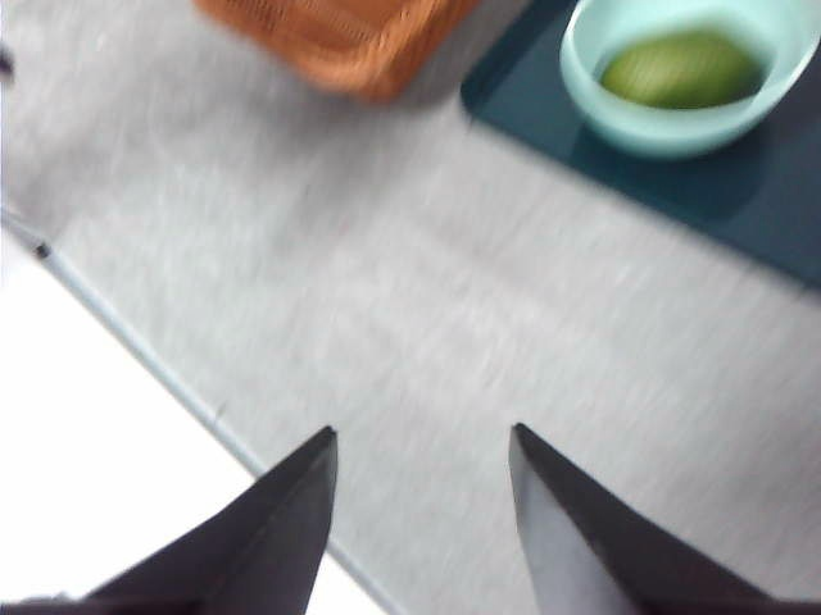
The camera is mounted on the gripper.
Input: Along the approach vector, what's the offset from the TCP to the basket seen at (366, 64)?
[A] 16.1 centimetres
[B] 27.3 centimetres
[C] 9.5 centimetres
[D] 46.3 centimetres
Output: [B] 27.3 centimetres
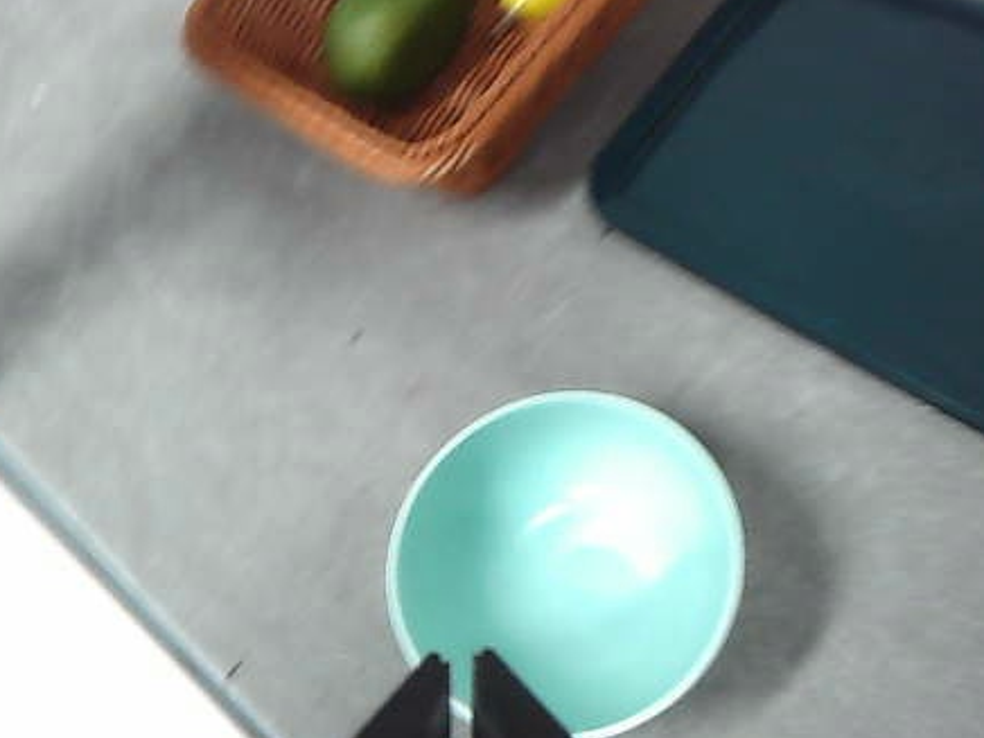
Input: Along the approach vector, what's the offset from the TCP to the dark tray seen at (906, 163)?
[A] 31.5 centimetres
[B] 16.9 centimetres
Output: [A] 31.5 centimetres
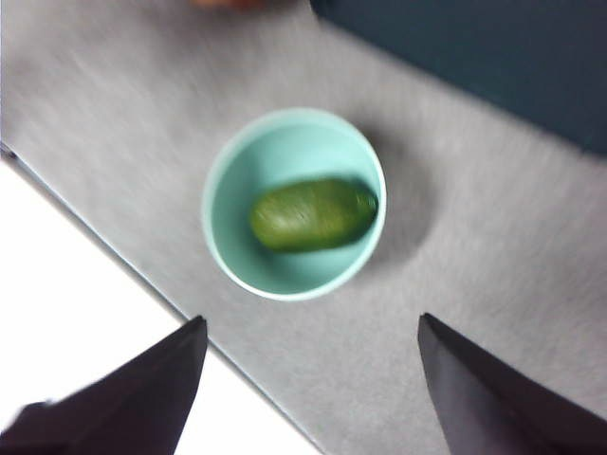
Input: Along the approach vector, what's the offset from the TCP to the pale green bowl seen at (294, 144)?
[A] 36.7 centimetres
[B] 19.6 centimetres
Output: [B] 19.6 centimetres
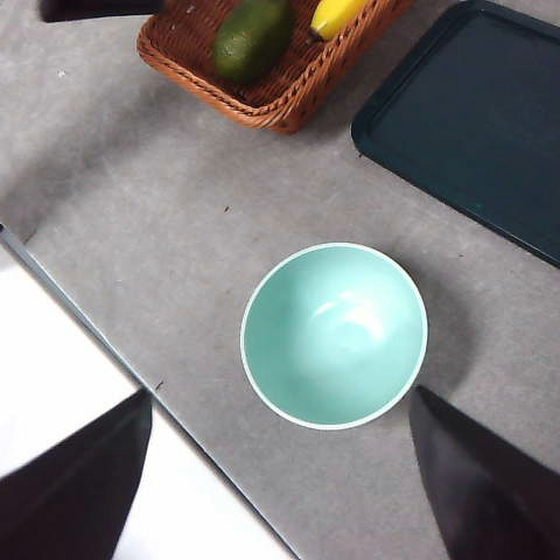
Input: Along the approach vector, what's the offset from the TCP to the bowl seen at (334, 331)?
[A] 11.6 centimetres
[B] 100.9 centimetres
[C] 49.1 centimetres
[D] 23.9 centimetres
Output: [D] 23.9 centimetres
